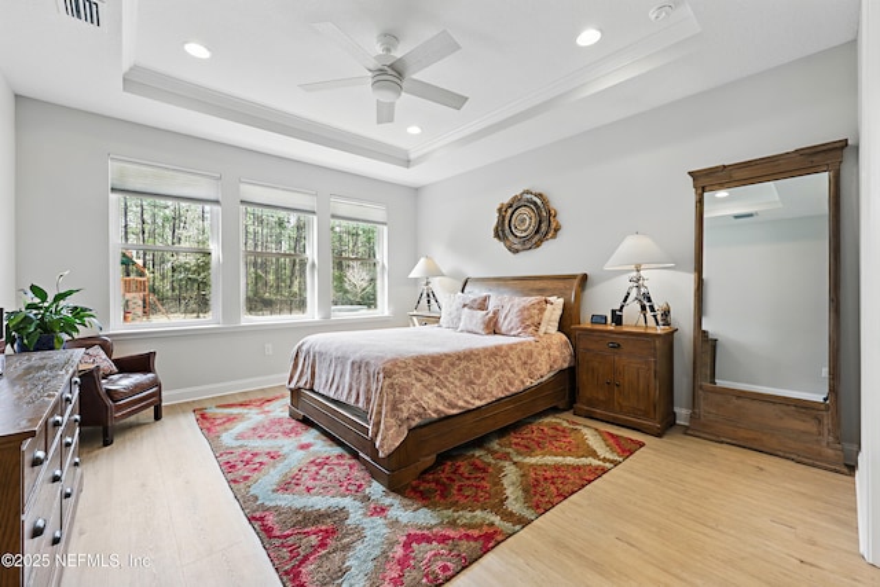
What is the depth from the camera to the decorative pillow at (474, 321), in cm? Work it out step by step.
Edge pixels: (459, 321), (496, 321)
Actual size parallel to the image plane ~ 35.9 cm
Size in pixels = 496 - 459 = 37 px
Focal length ~ 400 px
Depth = focal length * actual size / size in pixels = 400 * 35.9 / 37 = 388.1 cm
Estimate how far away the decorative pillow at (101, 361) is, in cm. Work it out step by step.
Edge pixels: (86, 348), (109, 375)
Actual size parallel to the image plane ~ 28.1 cm
Size in pixels = sqrt((109 - 86)**2 + (375 - 348)**2) = 35 px
Depth = focal length * actual size / size in pixels = 400 * 28.1 / 35 = 321.1 cm
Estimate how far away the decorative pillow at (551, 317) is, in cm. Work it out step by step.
Edge pixels: (555, 296), (547, 334)
Actual size parallel to the image plane ~ 37.9 cm
Size in pixels = sqrt((555 - 547)**2 + (334 - 296)**2) = 39 px
Depth = focal length * actual size / size in pixels = 400 * 37.9 / 39 = 388.7 cm
